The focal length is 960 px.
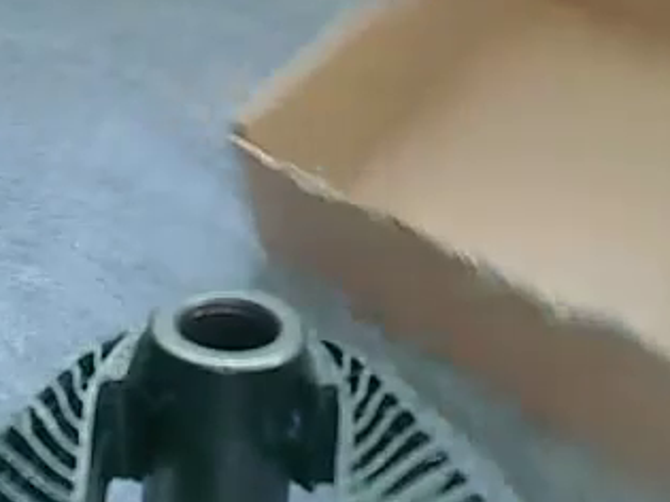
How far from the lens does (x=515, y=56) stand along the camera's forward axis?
13.16 inches

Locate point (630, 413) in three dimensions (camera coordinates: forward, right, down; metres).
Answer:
(0.215, 0.063, 0.035)

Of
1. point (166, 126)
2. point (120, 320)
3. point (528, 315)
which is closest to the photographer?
point (528, 315)

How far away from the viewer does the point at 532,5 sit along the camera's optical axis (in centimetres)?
34.8

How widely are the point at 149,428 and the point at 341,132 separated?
0.186 m

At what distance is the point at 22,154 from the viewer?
34.2 centimetres

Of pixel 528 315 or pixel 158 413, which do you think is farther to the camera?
pixel 528 315

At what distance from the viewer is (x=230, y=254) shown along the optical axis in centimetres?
29.5

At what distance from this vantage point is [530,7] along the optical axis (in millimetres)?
347

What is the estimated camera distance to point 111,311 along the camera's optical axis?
0.285 metres

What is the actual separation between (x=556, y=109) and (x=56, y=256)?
16.9 centimetres

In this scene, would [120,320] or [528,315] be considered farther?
[120,320]

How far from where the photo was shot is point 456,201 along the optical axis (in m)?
0.296

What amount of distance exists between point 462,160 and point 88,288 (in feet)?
0.407

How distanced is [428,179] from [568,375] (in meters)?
0.099

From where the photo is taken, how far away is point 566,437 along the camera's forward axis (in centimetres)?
24.0

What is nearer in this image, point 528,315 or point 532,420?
point 528,315

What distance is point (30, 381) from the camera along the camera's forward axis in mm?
272

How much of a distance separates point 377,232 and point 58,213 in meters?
0.134

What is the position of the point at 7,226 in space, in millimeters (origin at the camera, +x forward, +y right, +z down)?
(317, -110, -8)

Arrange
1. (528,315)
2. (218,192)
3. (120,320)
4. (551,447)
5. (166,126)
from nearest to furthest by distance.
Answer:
1. (528,315)
2. (551,447)
3. (120,320)
4. (218,192)
5. (166,126)

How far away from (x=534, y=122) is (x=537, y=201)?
0.113 ft

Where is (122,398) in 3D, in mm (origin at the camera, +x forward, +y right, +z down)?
(112, -25, 17)
